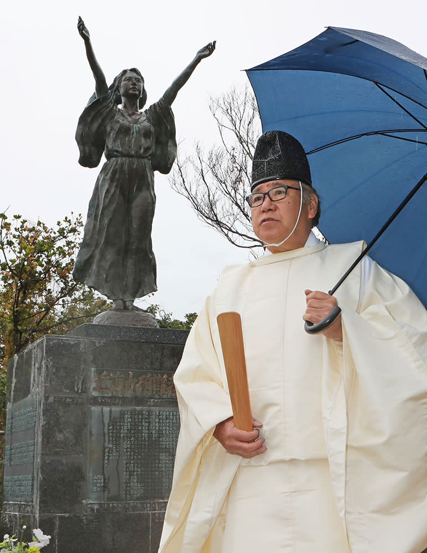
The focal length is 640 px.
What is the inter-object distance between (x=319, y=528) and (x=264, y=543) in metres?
0.21

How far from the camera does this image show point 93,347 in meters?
4.54

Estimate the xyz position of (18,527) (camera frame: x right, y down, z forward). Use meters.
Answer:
(-1.32, 1.70, 4.36)

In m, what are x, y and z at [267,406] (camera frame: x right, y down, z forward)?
(0.20, 0.49, 2.43)

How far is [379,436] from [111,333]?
2.81 metres

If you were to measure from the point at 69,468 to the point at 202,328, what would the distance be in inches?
77.2

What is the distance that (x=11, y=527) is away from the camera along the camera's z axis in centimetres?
455

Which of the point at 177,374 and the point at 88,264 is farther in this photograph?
the point at 88,264

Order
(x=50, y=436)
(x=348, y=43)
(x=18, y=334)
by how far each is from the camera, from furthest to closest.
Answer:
(x=18, y=334) → (x=50, y=436) → (x=348, y=43)

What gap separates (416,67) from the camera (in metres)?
2.24

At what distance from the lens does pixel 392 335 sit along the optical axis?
2.36 metres

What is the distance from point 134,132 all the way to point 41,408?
237 cm

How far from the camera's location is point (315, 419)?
7.66 feet

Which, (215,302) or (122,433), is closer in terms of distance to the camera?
(215,302)

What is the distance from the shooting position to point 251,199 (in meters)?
2.76

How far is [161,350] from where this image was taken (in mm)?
4758

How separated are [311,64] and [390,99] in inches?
15.6

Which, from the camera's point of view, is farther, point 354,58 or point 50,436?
point 50,436

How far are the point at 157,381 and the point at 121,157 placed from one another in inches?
74.9

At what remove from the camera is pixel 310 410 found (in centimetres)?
235

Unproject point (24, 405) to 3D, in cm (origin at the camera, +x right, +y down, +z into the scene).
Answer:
(-139, 94, 473)

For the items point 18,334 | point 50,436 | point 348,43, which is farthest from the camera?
point 18,334

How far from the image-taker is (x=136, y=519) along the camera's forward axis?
428 cm
